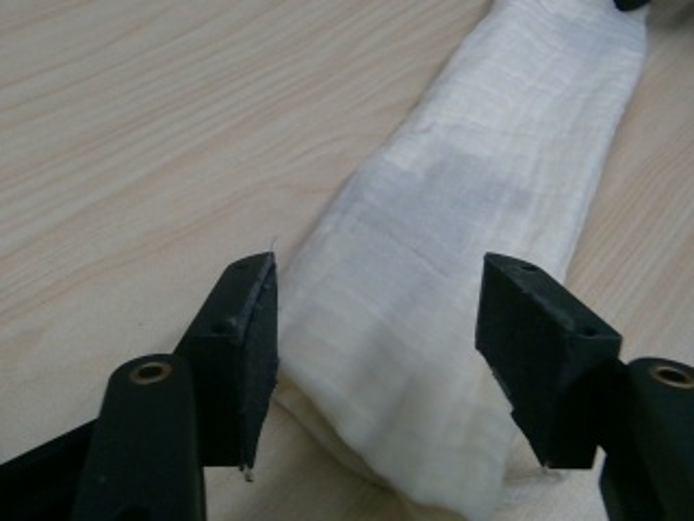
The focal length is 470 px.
Prompt: From where the camera sits, does the surface at (61, 37) lie nearer than the surface at (610, 346)?
(1) No
(2) Yes
Response: (1) No

Prompt: What's the range from the camera to the surface at (389, 148)?
(1) 372 millimeters
(2) 736 millimeters
(3) 188 millimeters
Response: (3) 188 millimeters

Prompt: Of the two, the surface at (33, 55) and the surface at (237, 298), which one is farther back?
(1) the surface at (33, 55)
(2) the surface at (237, 298)
Response: (1) the surface at (33, 55)

Prompt: Which object lies further away from the lens, the surface at (410, 350) or the surface at (120, 29)?
(1) the surface at (410, 350)
(2) the surface at (120, 29)
Response: (2) the surface at (120, 29)

